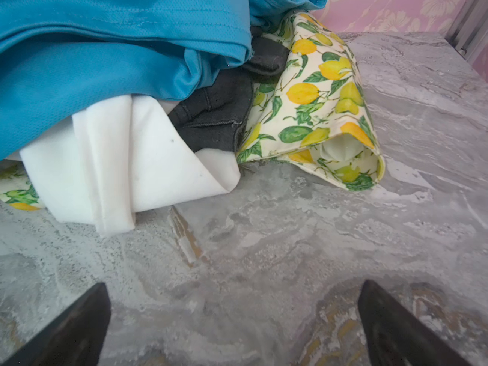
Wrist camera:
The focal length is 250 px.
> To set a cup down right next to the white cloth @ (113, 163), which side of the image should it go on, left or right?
left
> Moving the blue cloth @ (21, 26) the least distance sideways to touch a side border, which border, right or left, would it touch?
left
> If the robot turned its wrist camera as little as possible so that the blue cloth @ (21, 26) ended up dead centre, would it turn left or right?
left
